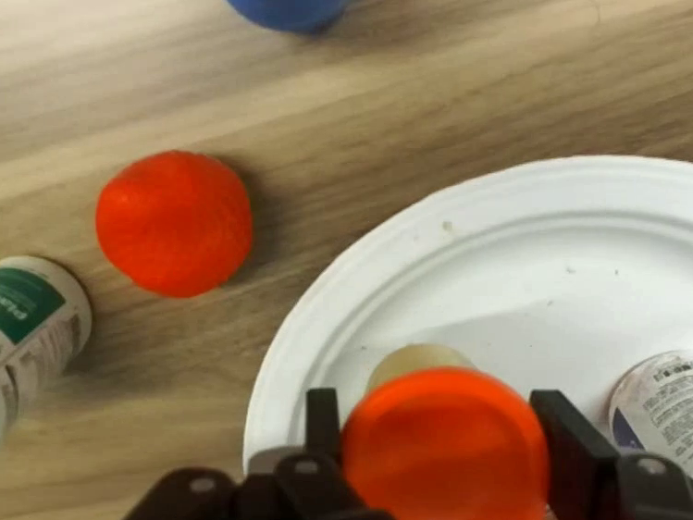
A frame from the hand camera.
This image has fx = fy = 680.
Question: If a crop box centered on the orange ball were slid until it was centered on the lid, would it slide right or left?
Answer: right

Question: If this photo were flipped horizontally, which side of the orange ball would the lid appear on, left or right?
Answer: left

Question: If the image is covered over from the bottom upward, is the orange ball hidden before the lid?
Answer: no

